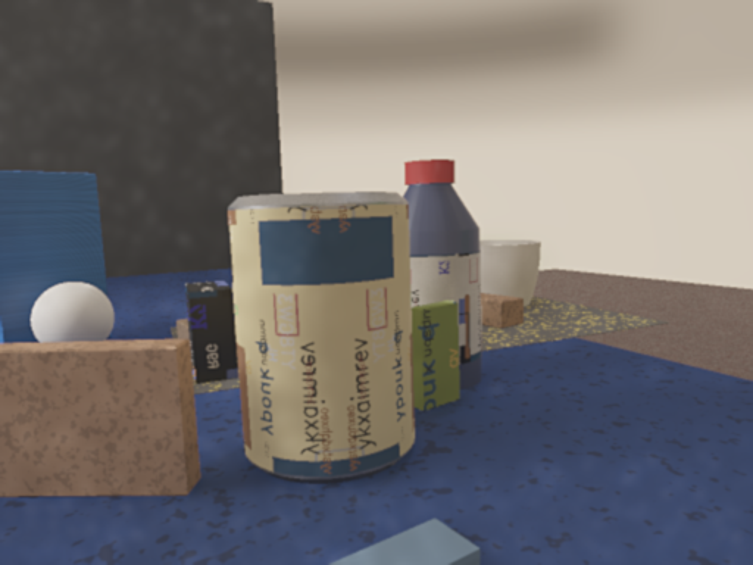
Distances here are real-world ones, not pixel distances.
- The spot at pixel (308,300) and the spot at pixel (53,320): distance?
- 29.5cm
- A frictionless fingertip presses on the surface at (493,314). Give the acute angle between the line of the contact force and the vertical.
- 90 deg
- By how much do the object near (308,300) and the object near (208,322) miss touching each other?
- 9.1cm
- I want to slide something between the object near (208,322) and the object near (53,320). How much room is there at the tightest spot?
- 9.2cm
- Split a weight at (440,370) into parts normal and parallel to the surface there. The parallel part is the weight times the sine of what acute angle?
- 90 deg
